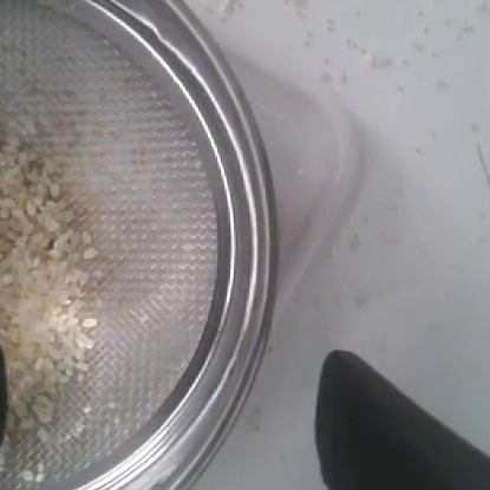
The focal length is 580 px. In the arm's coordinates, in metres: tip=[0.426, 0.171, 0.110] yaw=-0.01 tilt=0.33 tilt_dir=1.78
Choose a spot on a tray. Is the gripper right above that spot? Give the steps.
Tray: at (318, 178)
Going straight down, the gripper lands at: (182, 332)
Error right in the picture ≈ 0.049 m
Error up in the picture ≈ 0.059 m
Picture right, in the arm's axes = (cos(yaw), sin(yaw)) = (cos(-0.01), sin(-0.01)) = (1.000, -0.010)
Picture up, in the arm's axes = (-sin(yaw), cos(yaw)) = (0.010, 1.000)
Move = error right × picture right + error up × picture up = 0.049 × (1.000, -0.010) + 0.059 × (0.010, 1.000) = (0.050, 0.059) m
New position = tip + move = (0.426, 0.171) + (0.050, 0.059) = (0.476, 0.230) m
Distance to move = √(0.050² + 0.059²) = 0.077 m
Lined up (within 0.02 m)? 0.077 ≥ 0.02, so no
